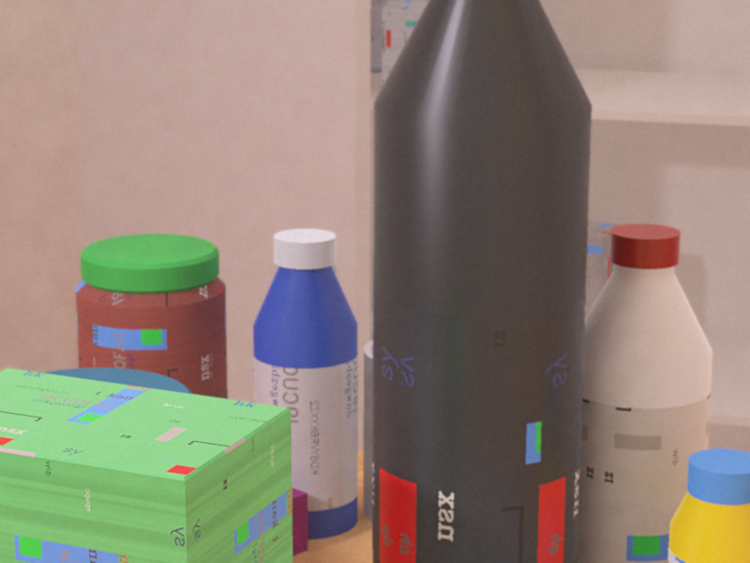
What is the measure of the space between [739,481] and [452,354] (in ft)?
0.408

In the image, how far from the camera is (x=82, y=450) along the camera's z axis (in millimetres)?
506

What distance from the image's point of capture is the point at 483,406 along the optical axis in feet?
2.385

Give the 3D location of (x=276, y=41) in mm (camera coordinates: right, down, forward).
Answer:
(-77, -188, 1436)

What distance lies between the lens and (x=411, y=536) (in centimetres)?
75.2

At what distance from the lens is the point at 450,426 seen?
73.1 cm

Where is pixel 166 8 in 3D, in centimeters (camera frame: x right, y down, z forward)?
(-17.8, -23.3, 156.5)

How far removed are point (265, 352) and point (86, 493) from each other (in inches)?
15.22

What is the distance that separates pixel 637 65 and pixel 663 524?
1.113 meters

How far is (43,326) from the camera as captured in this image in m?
3.319

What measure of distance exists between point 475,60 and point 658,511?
217 mm

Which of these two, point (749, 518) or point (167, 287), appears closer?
point (749, 518)

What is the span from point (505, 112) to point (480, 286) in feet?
0.226

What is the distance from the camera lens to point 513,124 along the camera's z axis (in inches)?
27.55

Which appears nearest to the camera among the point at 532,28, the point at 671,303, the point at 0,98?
the point at 532,28

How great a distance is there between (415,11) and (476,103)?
3.249 ft

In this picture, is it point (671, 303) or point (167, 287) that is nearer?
point (671, 303)

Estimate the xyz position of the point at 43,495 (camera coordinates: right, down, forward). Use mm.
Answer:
(-91, 59, 505)

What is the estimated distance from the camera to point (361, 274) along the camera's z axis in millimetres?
1399

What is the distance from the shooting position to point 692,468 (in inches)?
28.92

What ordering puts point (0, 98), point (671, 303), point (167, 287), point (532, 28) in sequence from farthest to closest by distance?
point (0, 98), point (167, 287), point (671, 303), point (532, 28)

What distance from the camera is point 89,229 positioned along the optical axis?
174.2 centimetres
